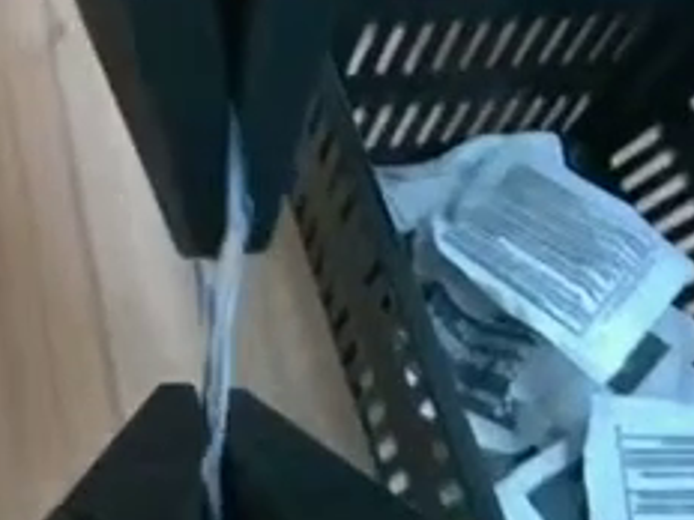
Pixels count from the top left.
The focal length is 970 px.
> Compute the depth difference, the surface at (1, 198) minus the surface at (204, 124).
9.7 cm
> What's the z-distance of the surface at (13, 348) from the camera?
18.6 cm
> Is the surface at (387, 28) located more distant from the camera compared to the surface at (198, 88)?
Yep
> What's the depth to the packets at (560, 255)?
21.8 cm
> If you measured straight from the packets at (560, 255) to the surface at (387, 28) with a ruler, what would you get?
6.0 cm
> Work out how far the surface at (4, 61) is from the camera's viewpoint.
21.7 cm
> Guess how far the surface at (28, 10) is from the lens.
22.7 cm
